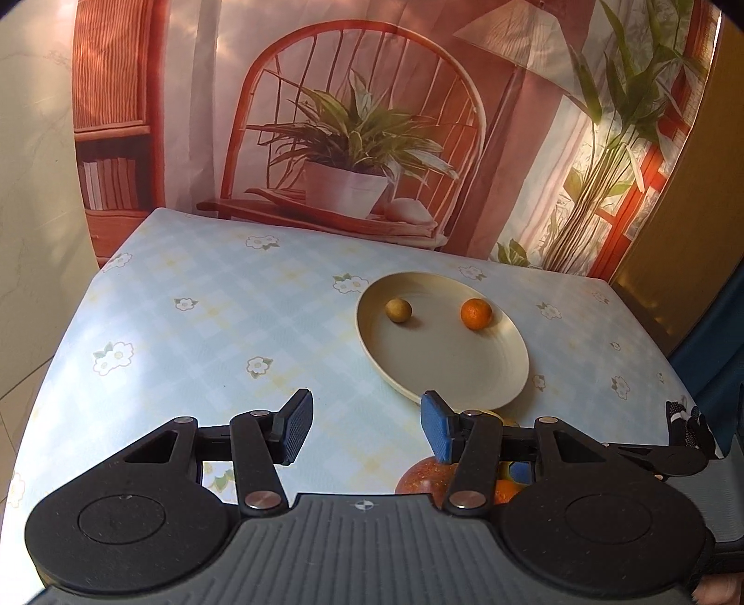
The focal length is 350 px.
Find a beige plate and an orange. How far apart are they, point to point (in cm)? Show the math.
Beige plate: at (481, 368), depth ≈ 36.2 cm
Orange: at (476, 313), depth ≈ 38.7 cm
Gap across the image ≈ 6.0 cm
Depth gap = 38.7 − 36.2 = 2.5 cm
Straight-line distance = √(gap across the image² + depth gap²) = √(6.0² + 2.5²) = 6.5 cm
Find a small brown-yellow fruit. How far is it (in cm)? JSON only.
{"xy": [399, 309], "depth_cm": 36.9}
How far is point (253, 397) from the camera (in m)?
0.28
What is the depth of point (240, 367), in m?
0.30
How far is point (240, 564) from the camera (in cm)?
4.3
